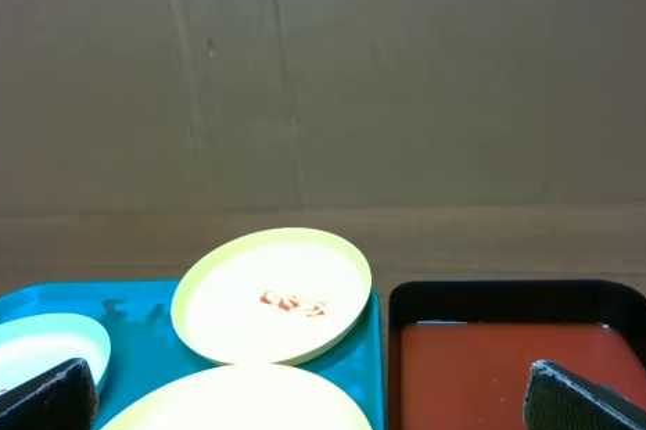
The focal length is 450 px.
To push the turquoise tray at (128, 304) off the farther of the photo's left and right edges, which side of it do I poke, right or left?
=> Left
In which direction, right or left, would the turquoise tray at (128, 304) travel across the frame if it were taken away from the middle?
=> Left
